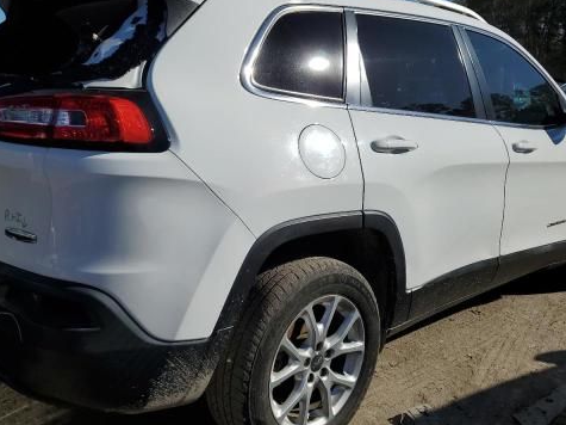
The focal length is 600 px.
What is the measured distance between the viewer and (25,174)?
5.81ft

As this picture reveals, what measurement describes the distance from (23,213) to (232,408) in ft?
3.10

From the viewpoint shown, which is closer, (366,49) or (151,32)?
(151,32)

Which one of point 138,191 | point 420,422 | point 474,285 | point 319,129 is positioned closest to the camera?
point 138,191

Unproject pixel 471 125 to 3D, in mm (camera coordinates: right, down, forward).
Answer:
(922, -423, 2931)

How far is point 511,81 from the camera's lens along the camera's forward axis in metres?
3.41

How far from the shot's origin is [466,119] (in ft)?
9.60

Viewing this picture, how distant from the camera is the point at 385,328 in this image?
2.67 meters

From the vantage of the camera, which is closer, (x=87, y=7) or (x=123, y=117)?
(x=123, y=117)

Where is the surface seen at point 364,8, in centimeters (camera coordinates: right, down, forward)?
(35, -87, 258)

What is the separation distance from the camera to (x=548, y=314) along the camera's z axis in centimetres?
393

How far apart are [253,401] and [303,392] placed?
0.28 m

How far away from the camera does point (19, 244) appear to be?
1.82m

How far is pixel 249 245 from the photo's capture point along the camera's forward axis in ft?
6.33

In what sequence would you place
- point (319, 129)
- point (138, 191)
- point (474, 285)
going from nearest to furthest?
point (138, 191)
point (319, 129)
point (474, 285)

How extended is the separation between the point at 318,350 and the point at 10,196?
1.22 metres

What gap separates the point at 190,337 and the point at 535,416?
173cm

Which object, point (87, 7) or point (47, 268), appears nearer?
point (47, 268)

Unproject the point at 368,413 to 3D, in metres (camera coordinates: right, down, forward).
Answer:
(0.39, 0.91, 2.71)

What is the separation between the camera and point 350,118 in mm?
2298

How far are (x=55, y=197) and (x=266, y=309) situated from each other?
765mm

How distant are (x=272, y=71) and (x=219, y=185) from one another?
54 centimetres

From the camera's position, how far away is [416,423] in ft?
8.54
